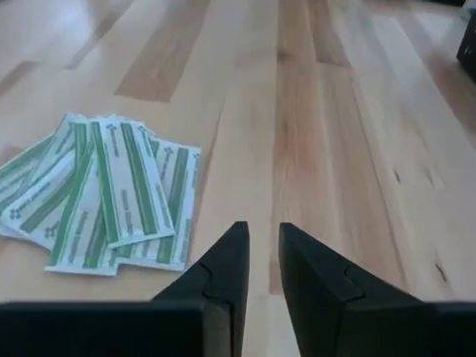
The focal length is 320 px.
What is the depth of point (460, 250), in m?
0.201
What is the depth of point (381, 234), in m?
0.202
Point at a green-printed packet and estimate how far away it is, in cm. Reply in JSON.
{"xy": [137, 216], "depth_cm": 18.4}
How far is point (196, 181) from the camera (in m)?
0.211
